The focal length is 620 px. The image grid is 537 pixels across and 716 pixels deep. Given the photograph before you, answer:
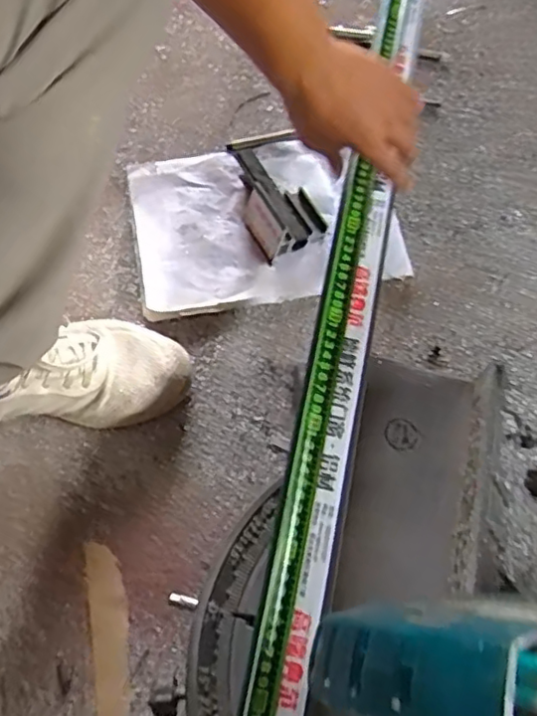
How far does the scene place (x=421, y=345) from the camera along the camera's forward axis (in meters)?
0.66

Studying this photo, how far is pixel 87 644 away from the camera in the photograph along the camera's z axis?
0.54m

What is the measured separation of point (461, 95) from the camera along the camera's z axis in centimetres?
78.8

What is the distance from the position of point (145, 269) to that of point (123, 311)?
5.2 centimetres

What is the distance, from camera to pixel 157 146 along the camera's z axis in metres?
0.75

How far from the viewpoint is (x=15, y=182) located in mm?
312

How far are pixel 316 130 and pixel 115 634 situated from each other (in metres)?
0.47

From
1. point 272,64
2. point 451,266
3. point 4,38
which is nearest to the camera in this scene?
point 4,38

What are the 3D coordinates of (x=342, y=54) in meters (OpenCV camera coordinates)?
(0.060, -0.248, 0.494)

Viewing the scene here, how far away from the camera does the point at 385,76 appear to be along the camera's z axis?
20.74 inches

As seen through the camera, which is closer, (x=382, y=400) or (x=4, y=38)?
(x=4, y=38)

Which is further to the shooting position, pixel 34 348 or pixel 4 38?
pixel 34 348

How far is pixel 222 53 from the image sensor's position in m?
0.82

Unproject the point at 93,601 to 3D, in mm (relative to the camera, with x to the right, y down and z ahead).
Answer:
(-153, 212, 557)

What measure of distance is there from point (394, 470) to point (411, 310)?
211 mm

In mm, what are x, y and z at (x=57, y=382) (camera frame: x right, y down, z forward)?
(-188, 21, 556)

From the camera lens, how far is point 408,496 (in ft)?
1.68

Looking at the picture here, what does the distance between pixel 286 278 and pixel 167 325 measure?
0.14 metres

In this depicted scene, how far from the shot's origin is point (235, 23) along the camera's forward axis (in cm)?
44.0

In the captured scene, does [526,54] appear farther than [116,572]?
Yes

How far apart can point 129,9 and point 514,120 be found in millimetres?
634

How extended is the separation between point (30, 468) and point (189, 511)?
0.524 ft

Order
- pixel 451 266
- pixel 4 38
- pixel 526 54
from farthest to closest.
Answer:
pixel 526 54
pixel 451 266
pixel 4 38
